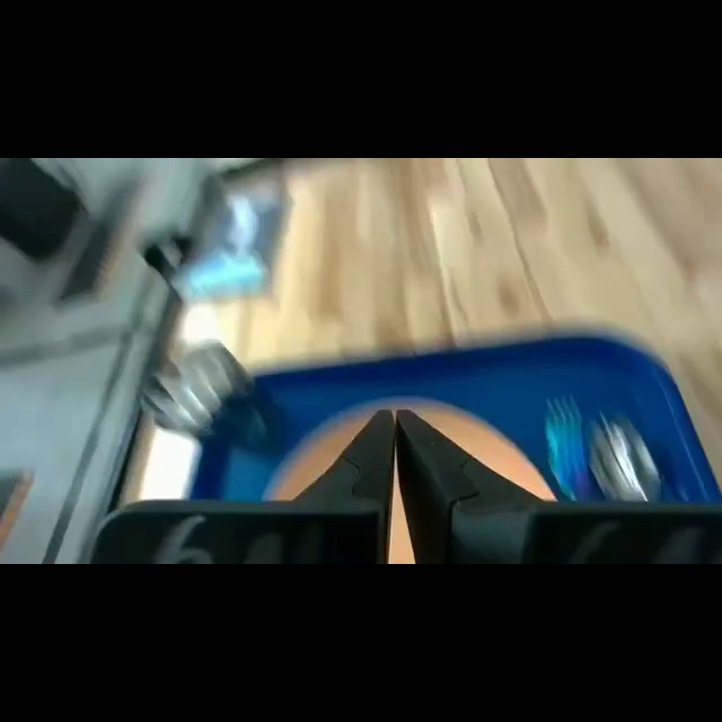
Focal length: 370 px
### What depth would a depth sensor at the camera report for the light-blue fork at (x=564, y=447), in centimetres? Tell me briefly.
31.2 cm.

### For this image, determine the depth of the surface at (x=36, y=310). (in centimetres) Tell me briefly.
252.6 cm from the camera.

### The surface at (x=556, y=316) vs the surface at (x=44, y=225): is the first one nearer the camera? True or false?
True

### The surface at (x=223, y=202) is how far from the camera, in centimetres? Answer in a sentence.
It's 68.6 cm away.

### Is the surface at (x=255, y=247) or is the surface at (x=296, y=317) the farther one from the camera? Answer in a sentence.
The surface at (x=255, y=247), it's more distant.

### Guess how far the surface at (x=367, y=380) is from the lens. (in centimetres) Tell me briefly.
Close to 40.7 cm.

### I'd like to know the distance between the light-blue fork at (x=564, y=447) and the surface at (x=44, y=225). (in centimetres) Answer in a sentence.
I get 363.9 cm.

